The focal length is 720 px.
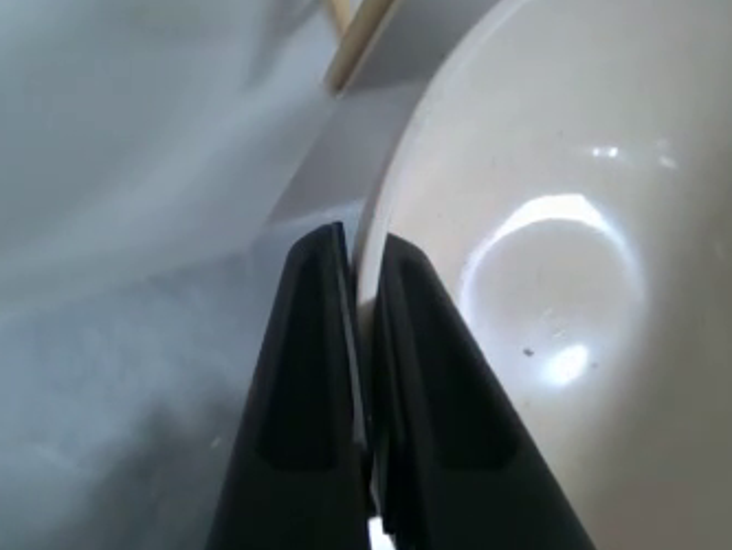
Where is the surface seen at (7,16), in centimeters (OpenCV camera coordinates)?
(-12.8, -9.2, 24.5)

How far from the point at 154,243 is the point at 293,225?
10.24 inches

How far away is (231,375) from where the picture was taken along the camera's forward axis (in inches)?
32.14

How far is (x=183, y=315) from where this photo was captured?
80.7 centimetres

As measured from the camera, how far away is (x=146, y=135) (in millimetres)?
386

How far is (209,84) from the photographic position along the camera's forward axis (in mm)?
356

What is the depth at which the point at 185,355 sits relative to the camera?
801 mm

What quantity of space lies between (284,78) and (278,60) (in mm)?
25

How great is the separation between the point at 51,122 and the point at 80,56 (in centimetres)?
5.9

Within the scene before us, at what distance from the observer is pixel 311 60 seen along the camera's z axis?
375 mm

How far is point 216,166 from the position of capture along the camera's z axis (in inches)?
18.90

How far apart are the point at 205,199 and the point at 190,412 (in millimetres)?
340

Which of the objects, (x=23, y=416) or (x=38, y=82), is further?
(x=23, y=416)

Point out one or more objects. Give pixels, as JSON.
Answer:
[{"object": "bowl", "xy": [704, 280]}]

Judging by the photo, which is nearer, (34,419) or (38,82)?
(38,82)

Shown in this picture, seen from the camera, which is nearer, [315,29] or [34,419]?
[315,29]

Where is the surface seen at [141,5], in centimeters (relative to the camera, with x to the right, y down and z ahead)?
(-8.7, -10.4, 27.0)

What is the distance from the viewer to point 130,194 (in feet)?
1.546
